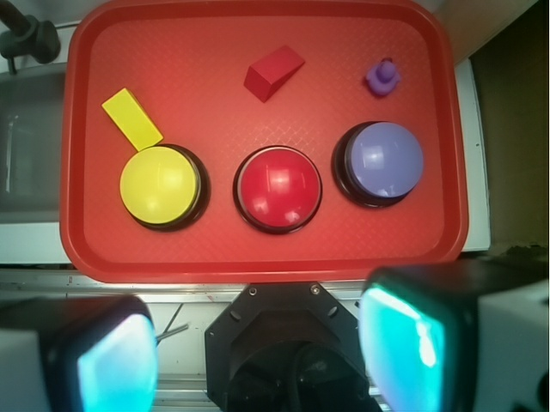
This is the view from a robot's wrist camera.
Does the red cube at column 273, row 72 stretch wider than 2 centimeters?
yes
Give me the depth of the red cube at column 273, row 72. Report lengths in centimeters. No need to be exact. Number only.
28
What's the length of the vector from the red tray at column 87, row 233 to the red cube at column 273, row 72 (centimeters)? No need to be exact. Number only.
25
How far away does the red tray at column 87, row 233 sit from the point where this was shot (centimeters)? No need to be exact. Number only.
28
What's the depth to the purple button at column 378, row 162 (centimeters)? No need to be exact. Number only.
26
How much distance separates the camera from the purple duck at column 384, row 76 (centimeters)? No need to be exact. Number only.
28
